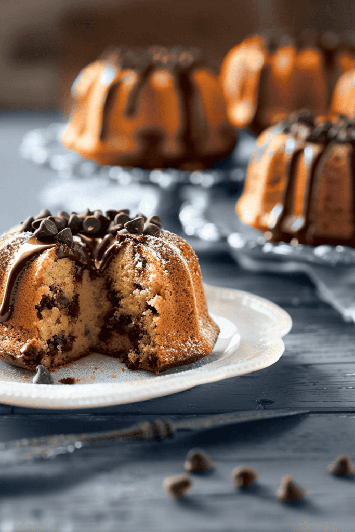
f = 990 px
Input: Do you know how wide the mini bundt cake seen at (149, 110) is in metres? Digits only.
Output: 0.09
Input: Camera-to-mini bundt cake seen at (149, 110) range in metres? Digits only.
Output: 0.56
